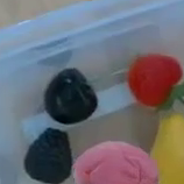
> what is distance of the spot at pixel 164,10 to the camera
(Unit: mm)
201
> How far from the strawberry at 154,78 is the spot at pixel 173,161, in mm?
43
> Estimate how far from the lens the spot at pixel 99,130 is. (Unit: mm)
195
